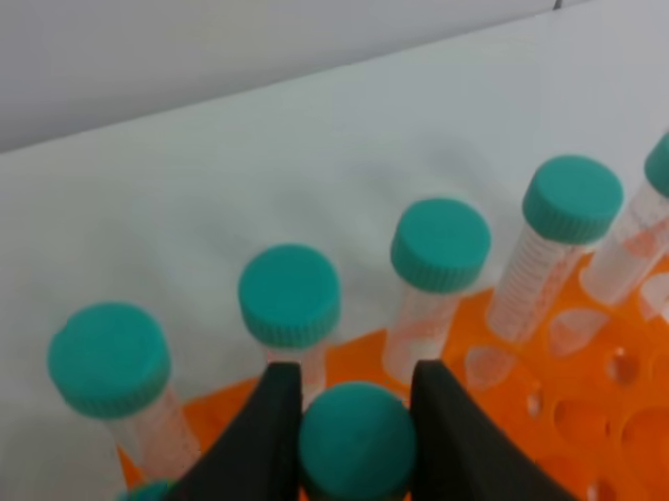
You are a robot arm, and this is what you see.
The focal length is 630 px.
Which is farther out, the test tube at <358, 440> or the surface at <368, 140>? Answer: the surface at <368, 140>
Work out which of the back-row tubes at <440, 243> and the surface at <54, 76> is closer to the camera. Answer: the back-row tubes at <440, 243>
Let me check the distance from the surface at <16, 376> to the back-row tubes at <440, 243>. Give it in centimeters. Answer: 19.7 centimetres
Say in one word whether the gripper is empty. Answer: No
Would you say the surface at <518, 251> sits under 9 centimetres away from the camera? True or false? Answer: false
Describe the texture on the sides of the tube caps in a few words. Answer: Fine vertical ridges
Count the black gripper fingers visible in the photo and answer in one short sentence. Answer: There are two black gripper fingers.
